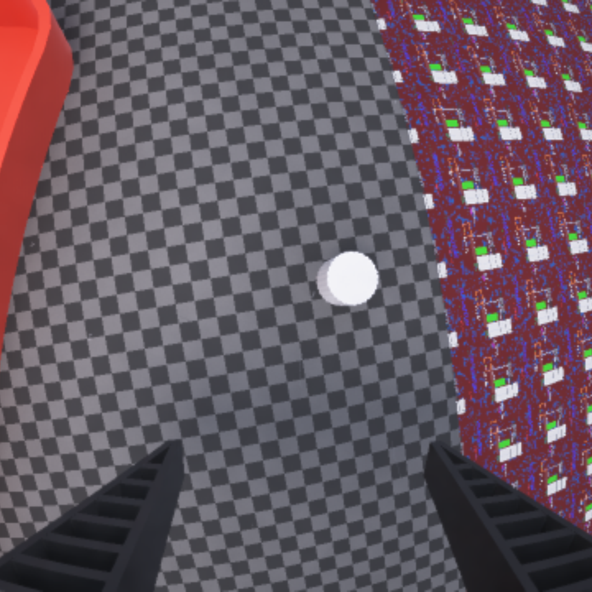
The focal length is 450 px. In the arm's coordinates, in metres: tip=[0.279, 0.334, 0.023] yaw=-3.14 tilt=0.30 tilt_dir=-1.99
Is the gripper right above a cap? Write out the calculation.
Cap: pixel (347, 278)
Spot straight below the gripper: (283, 421)
Gap right in the picture ≈ 0.022 m
Gap up in the picture ≈ 0.063 m
Picture right, in the arm's axes = (cos(yaw), sin(yaw)) = (cos(-3.14), sin(-3.14)) = (-1.000, -0.002)
Picture up, in the arm's axes = (-sin(yaw), cos(yaw)) = (0.002, -1.000)
Move = gap right · picture right + gap up · picture up = 0.022 · (-1.000, -0.002) + 0.063 · (0.002, -1.000) = (-0.022, -0.063) m
Goal = tip + move = (0.279, 0.334) + (-0.022, -0.063) = (0.257, 0.271) m
Length of the move = √((-0.022)² + (-0.063)²) = 0.067 m
Lined up (within 0.02 m)? 0.067 ≥ 0.02, so no
